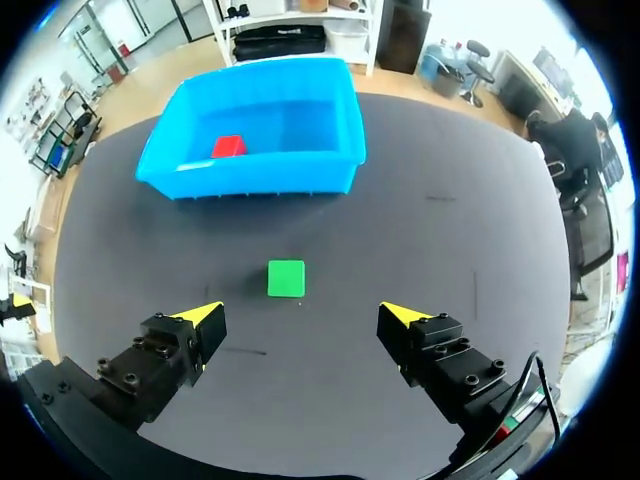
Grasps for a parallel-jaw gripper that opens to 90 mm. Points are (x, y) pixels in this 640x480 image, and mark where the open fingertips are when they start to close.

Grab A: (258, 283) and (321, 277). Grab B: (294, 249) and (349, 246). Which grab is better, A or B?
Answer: A

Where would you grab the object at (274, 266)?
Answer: [[261, 279], [317, 280]]

